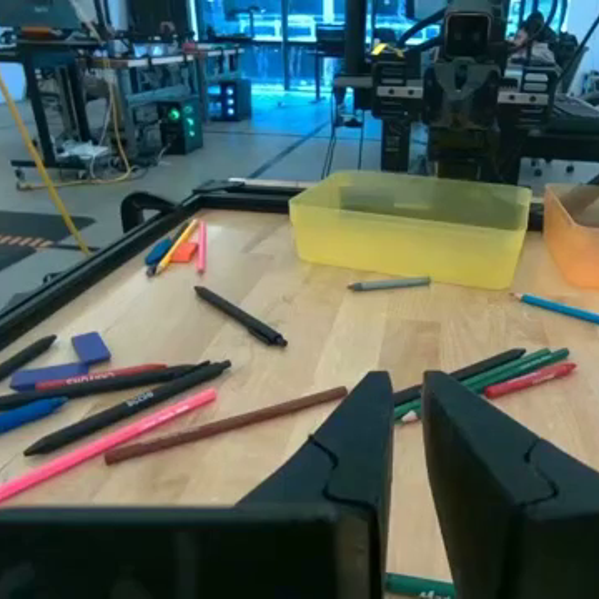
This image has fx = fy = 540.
The along-axis distance from the fingertips to the blue eraser seen at [90, 346] works out to 0.292 m.
The grey pen is located 0.445 m from the end effector's fingertips.
The gap from the gripper tips to the pink pencil seen at [60, 465] is around 0.286 m.
The left-right offset of the blue eraser seen at [90, 346] with respect to the end effector is 0.224 m left.
